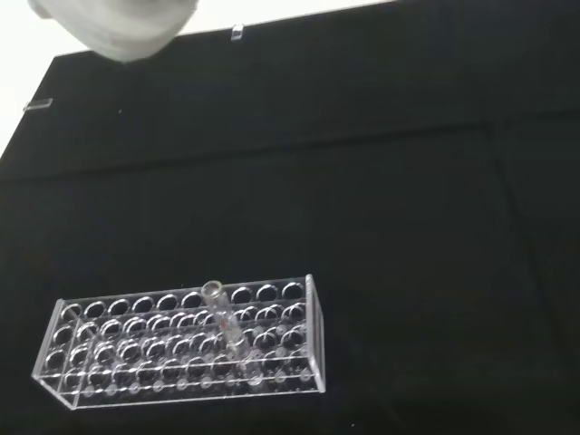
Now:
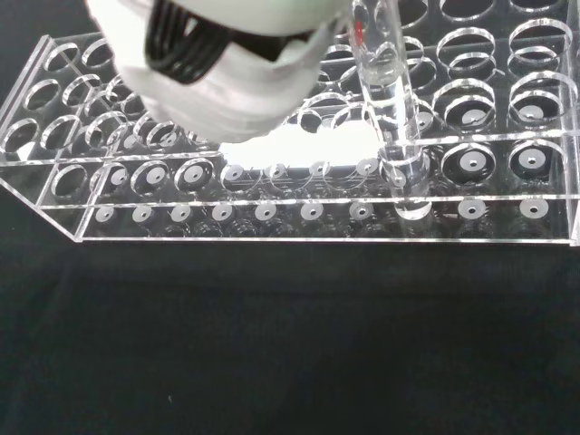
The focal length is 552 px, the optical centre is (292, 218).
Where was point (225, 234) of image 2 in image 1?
[159, 399]
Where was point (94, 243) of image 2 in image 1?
[83, 409]
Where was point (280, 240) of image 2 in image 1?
[189, 400]
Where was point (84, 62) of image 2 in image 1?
[85, 315]
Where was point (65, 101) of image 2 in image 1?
[79, 339]
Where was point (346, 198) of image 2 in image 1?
[223, 380]
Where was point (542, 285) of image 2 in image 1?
[308, 413]
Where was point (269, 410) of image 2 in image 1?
out of view
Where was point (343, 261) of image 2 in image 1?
[222, 409]
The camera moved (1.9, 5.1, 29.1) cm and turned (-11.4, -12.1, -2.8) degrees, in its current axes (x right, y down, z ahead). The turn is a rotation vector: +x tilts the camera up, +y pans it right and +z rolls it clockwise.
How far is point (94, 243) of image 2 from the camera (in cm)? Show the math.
Same point in image 1: (83, 409)
Lens distortion: small
With the camera's turn undone = (83, 409) rotated by (11.4, 12.1, 2.8) degrees = (209, 279)
Shift in x = 209 - 94 = 115 px
Pixels from centre = 209 - 292 = -83 px
Depth = (focal length * move right - pixels from centre * move ahead) / shift = (552 * 1.9 - (-83) * 29.1) / 115 = (1048.8 - (-2415.3)) / 115 = 3464.1 / 115 = 30.1 cm
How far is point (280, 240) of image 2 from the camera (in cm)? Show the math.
Same point in image 1: (189, 400)
Lens distortion: small
With the camera's turn undone = (189, 400) rotated by (11.4, 12.1, 2.8) degrees = (303, 280)
Shift in y = 280 - 240 = 40 px
Pixels from centre = 280 - 218 = 62 px
Depth = (focal length * move down - pixels from centre * move ahead) / shift = (552 * 5.1 - 62 * 29.1) / 40 = (2815.2 - 1804.2) / 40 = 1011 / 40 = 25.3 cm
